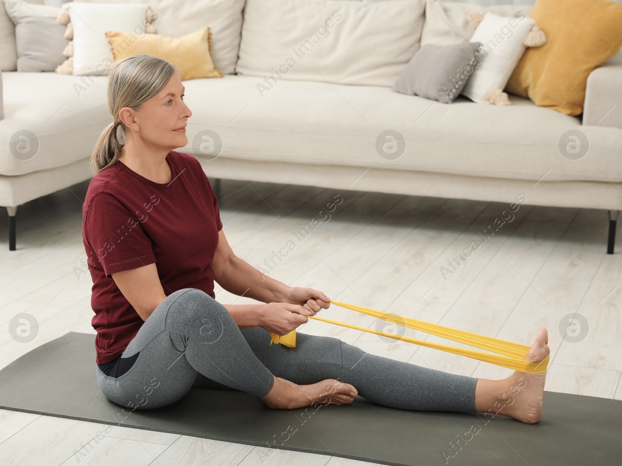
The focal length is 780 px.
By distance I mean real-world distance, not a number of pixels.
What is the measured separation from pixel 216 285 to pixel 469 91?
146cm

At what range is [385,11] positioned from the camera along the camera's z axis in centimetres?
388

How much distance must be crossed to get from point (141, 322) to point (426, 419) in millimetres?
675

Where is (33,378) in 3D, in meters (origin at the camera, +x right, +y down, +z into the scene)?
(-0.71, 0.37, 1.98)

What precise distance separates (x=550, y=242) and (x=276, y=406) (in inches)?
70.2

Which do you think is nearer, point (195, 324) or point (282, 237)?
point (195, 324)

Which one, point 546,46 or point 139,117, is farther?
point 546,46

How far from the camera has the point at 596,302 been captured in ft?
8.41

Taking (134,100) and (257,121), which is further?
(257,121)

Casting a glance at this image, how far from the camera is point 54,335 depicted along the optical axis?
7.49ft

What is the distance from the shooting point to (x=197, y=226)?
1.76 metres

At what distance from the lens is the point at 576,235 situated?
328 centimetres

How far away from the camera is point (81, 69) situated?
12.7 ft

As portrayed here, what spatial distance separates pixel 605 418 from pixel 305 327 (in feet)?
3.03

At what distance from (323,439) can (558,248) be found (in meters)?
1.75

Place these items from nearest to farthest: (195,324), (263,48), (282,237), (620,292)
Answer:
(195,324)
(620,292)
(282,237)
(263,48)

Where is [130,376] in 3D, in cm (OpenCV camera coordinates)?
(-39, 31, 170)

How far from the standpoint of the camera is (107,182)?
1.67m

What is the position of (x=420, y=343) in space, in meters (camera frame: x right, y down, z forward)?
(0.24, 0.24, 1.71)

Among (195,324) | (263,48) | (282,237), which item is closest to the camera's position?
(195,324)

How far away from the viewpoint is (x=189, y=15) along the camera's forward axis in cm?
400

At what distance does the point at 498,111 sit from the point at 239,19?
1.58 meters

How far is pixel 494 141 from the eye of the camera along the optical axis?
10.0ft
